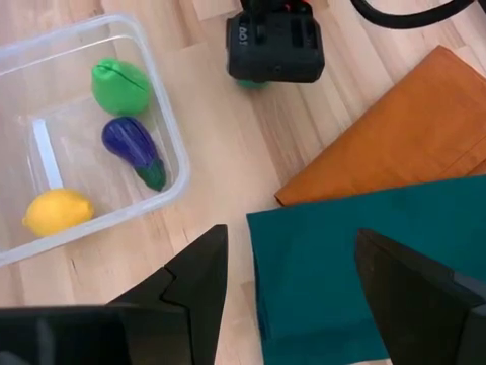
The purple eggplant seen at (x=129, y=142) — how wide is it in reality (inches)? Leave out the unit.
1.2
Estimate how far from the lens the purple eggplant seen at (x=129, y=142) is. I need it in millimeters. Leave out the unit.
279
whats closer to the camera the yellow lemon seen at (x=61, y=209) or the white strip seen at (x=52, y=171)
yellow lemon
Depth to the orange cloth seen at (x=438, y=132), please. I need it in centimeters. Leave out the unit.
30.9
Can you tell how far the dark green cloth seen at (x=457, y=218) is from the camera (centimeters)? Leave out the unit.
28.1
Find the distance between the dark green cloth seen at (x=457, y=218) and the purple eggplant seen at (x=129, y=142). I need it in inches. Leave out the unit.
11.3
